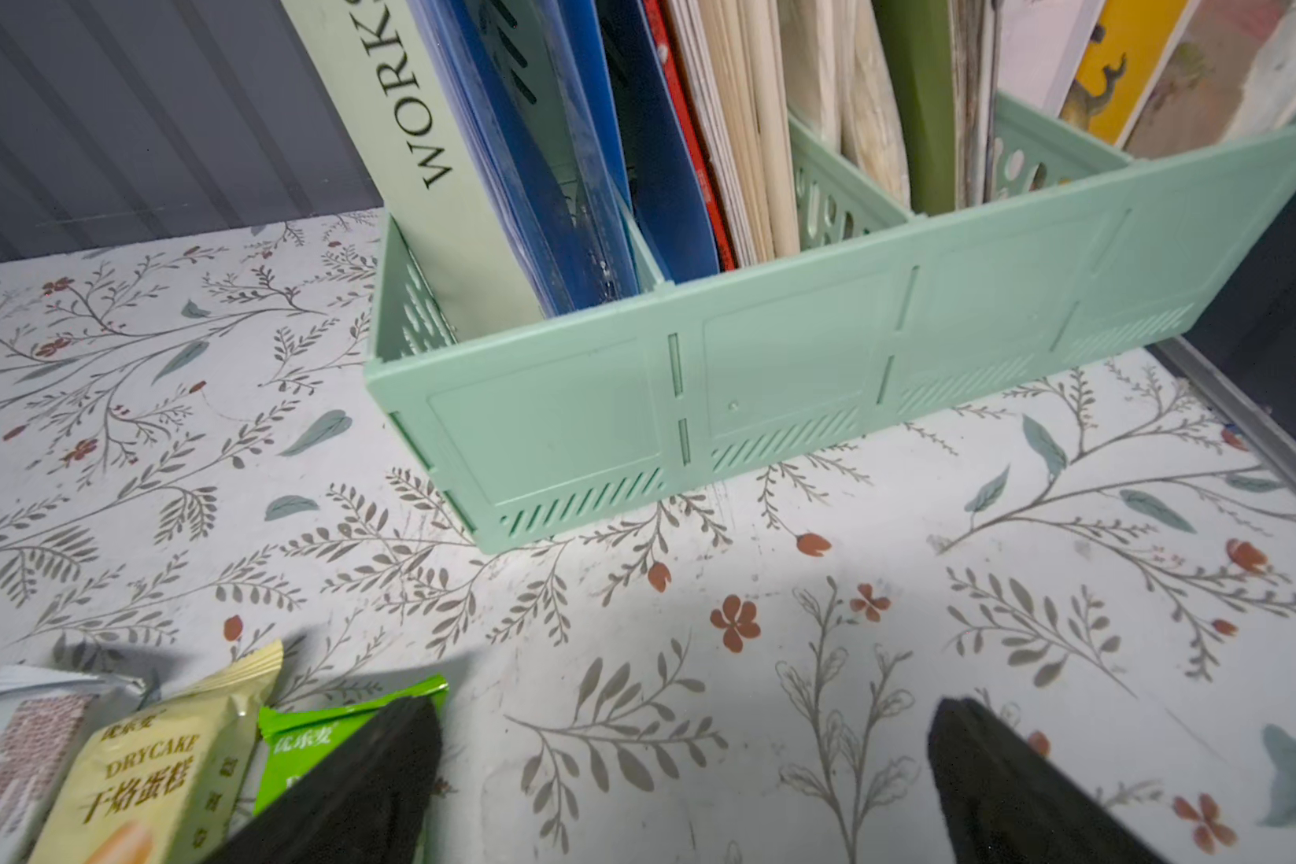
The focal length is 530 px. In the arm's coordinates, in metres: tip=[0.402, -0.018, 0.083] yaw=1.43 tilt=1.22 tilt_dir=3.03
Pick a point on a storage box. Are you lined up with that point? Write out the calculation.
Storage box: at (583, 415)
Spot straight below the gripper: (708, 811)
Offset right in the picture: about -0.037 m
Offset up in the picture: about 0.091 m
Picture right, in the arm's axes = (cos(yaw), sin(yaw)) = (cos(1.43), sin(1.43)) = (0.140, 0.990)
Picture up, in the arm's axes = (-sin(yaw), cos(yaw)) = (-0.990, 0.140)
Move = offset right * picture right + offset up * picture up = -0.037 * (0.140, 0.990) + 0.091 * (-0.990, 0.140) = (-0.095, -0.024) m
Goal = tip + move = (0.402, -0.018) + (-0.095, -0.024) = (0.307, -0.042) m
Length of the move = sqrt((-0.095)^2 + (-0.024)^2) = 0.098 m
Lined up (within 0.02 m)? 0.098 >= 0.02, so no
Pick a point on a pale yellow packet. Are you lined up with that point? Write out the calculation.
Pale yellow packet: at (148, 795)
Spot straight below the gripper: (708, 811)
Offset right in the picture: about -0.155 m
Offset up in the picture: about 0.000 m
Picture right, in the arm's axes = (cos(yaw), sin(yaw)) = (cos(1.43), sin(1.43)) = (0.140, 0.990)
Picture up, in the arm's axes = (-sin(yaw), cos(yaw)) = (-0.990, 0.140)
Move = offset right * picture right + offset up * picture up = -0.155 * (0.140, 0.990) + 0.000 * (-0.990, 0.140) = (-0.022, -0.153) m
Goal = tip + move = (0.402, -0.018) + (-0.022, -0.153) = (0.380, -0.171) m
Length of the move = sqrt((-0.022)^2 + (-0.153)^2) = 0.155 m
Lined up (within 0.02 m)? 0.155 >= 0.02, so no
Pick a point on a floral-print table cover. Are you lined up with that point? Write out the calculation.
Floral-print table cover: at (1055, 552)
Spot straight below the gripper: (708, 811)
Offset right in the picture: about 0.127 m
Offset up in the picture: about 0.073 m
Picture right, in the arm's axes = (cos(yaw), sin(yaw)) = (cos(1.43), sin(1.43)) = (0.140, 0.990)
Picture up, in the arm's axes = (-sin(yaw), cos(yaw)) = (-0.990, 0.140)
Move = offset right * picture right + offset up * picture up = 0.127 * (0.140, 0.990) + 0.073 * (-0.990, 0.140) = (-0.054, 0.136) m
Goal = tip + move = (0.402, -0.018) + (-0.054, 0.136) = (0.348, 0.118) m
Length of the move = sqrt((-0.054)^2 + 0.136^2) = 0.146 m
Lined up (within 0.02 m)? 0.146 >= 0.02, so no
